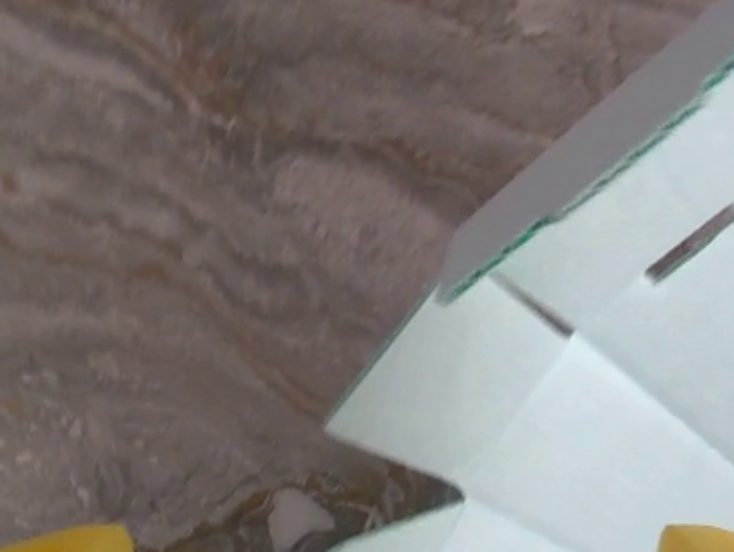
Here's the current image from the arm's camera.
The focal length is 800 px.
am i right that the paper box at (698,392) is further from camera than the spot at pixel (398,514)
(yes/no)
No.
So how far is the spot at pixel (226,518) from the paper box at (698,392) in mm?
Roughly 142 mm.
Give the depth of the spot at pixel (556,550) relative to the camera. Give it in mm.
Roughly 181 mm.
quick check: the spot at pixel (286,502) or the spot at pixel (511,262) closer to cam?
The spot at pixel (511,262).
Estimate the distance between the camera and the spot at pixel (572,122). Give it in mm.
Roughly 387 mm.
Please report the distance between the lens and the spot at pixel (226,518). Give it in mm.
Roughly 241 mm.
